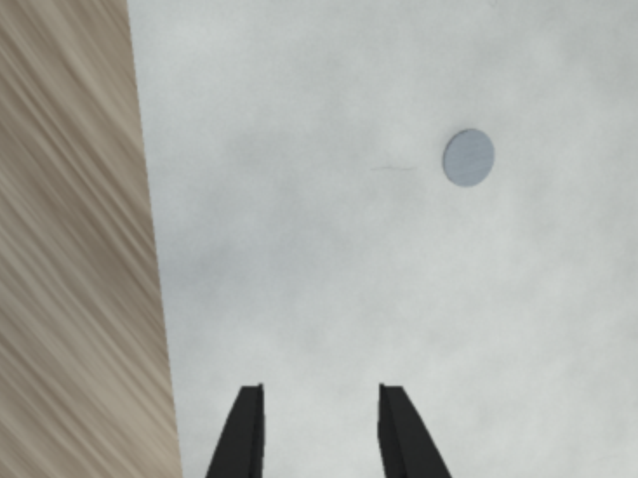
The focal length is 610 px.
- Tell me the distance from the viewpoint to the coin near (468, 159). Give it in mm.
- 249 millimeters
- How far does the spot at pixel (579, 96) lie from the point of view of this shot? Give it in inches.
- 10.3 inches
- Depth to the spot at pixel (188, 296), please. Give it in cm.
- 22.3 centimeters
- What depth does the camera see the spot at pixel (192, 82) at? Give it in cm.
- 20.4 centimeters
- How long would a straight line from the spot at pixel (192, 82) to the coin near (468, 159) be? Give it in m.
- 0.114 meters
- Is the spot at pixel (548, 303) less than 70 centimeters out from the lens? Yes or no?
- Yes
